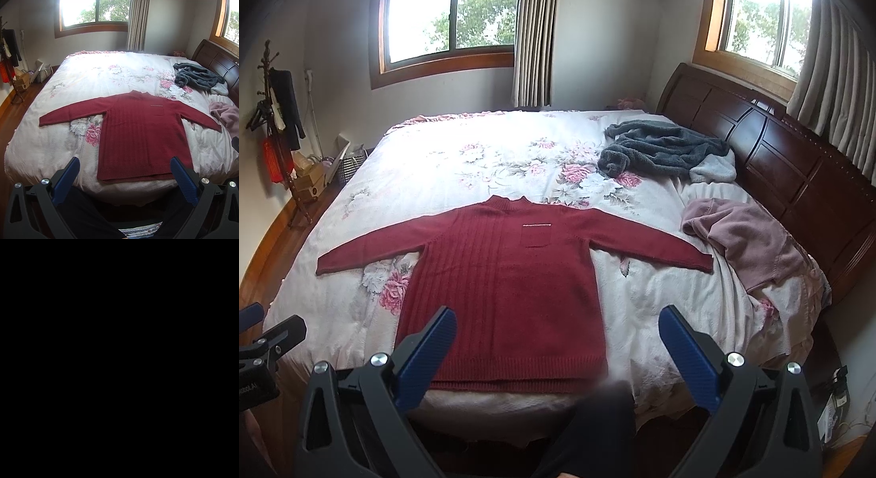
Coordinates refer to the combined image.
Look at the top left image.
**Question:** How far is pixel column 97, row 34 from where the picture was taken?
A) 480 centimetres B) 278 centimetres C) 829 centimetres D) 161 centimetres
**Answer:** D

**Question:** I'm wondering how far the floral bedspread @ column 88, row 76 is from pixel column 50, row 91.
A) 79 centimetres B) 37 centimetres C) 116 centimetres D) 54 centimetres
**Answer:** B

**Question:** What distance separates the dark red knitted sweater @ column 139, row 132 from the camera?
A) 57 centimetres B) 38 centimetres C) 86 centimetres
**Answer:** A

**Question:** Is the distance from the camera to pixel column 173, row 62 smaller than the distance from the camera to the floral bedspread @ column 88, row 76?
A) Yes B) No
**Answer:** B

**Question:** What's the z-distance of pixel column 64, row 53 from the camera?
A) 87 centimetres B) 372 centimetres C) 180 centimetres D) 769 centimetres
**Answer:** C

